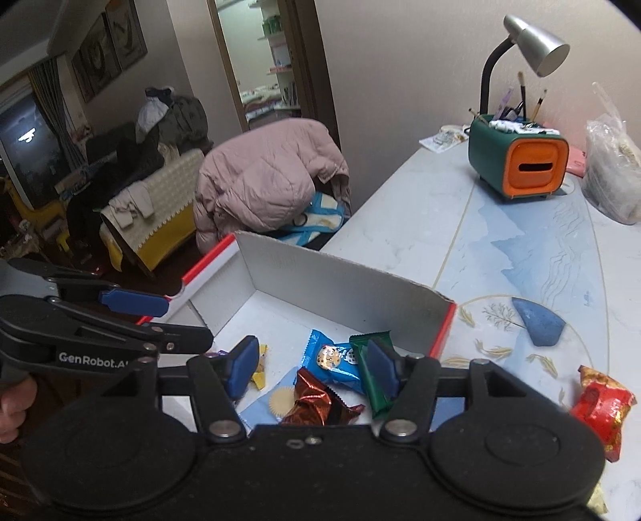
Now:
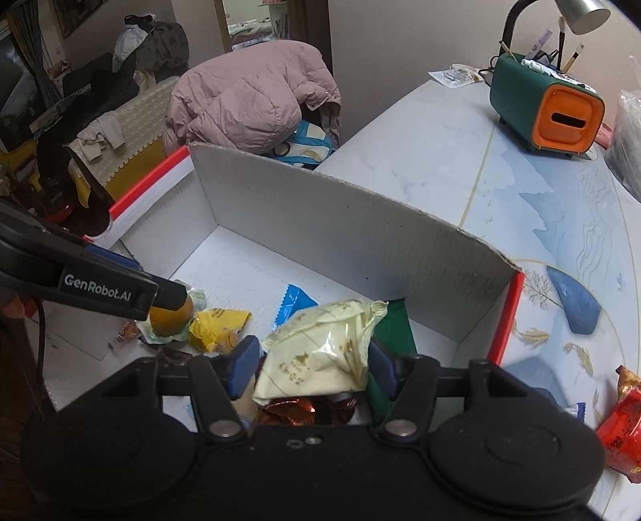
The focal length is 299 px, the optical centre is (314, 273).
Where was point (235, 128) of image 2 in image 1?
[258, 204]
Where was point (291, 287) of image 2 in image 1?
[313, 331]
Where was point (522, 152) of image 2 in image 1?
[497, 203]
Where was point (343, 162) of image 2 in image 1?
[349, 236]
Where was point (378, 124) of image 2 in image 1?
[376, 199]
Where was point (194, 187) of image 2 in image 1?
[239, 263]
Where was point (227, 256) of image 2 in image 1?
[265, 312]
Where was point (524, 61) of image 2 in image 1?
[491, 123]
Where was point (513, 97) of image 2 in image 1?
[485, 158]
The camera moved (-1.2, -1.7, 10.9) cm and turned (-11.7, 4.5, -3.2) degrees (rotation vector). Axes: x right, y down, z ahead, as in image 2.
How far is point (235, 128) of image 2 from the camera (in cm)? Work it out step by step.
Match in image 1: (258, 204)
Lens distortion: too large to triangulate
Estimated depth ≈ 70.2 cm
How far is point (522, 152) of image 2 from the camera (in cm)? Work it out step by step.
Match in image 1: (497, 203)
Lens distortion: too large to triangulate
Estimated depth ≈ 37.1 cm
